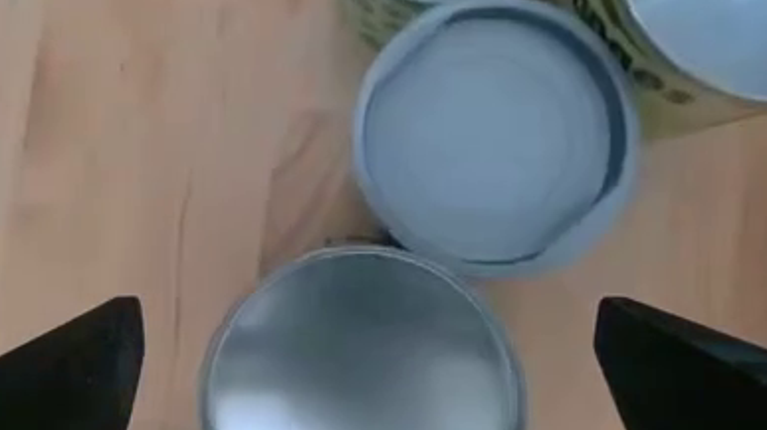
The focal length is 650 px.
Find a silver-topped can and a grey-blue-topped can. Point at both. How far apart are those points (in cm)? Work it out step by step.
Silver-topped can: pixel (359, 393), depth: about 13.1 cm
Grey-blue-topped can: pixel (492, 131), depth: about 15.0 cm
Offset in the image plane: about 6.4 cm
Depth offset = 15.0 - 13.1 = 1.9 cm
Total distance = sqrt(offset in the image plane^2 + depth offset^2) = sqrt(6.4^2 + 1.9^2) = 6.7 cm
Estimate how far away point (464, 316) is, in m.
0.130
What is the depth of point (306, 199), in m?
0.229
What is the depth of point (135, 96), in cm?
23.1
